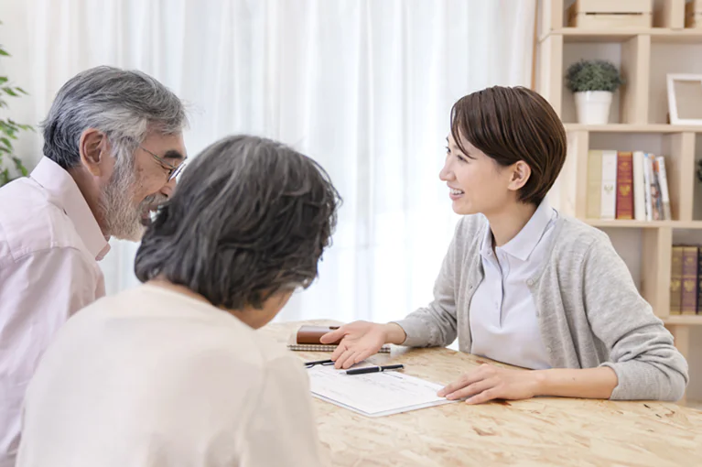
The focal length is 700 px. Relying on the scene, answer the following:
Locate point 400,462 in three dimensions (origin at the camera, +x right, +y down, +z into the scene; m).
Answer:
(0.07, 0.35, 1.06)

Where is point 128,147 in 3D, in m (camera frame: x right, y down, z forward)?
(-0.49, -0.19, 1.54)

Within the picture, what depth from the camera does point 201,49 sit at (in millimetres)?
3402

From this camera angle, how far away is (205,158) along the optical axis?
815 millimetres

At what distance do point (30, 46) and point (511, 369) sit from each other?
2.90 metres

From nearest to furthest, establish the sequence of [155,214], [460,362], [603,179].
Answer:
1. [155,214]
2. [460,362]
3. [603,179]

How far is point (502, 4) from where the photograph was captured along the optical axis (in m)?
3.46

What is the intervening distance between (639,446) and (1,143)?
3.03 meters

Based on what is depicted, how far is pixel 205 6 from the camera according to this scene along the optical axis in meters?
3.38

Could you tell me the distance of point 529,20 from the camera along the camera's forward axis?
3414 millimetres

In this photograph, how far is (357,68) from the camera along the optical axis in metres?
3.42

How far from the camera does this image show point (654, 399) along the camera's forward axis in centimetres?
146

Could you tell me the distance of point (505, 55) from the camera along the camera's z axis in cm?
347

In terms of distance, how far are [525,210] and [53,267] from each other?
121 centimetres

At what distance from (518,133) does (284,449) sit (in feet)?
4.21

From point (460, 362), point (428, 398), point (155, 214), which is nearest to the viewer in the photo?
point (155, 214)

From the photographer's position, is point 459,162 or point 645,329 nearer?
point 645,329

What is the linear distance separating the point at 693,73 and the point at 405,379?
2707 millimetres

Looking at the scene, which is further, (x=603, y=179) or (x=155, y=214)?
(x=603, y=179)

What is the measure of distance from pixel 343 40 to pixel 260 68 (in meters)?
0.43

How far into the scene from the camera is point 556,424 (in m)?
1.25

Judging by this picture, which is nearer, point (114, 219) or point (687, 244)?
point (114, 219)

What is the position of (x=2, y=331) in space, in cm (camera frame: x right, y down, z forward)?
(-59, 17, 118)
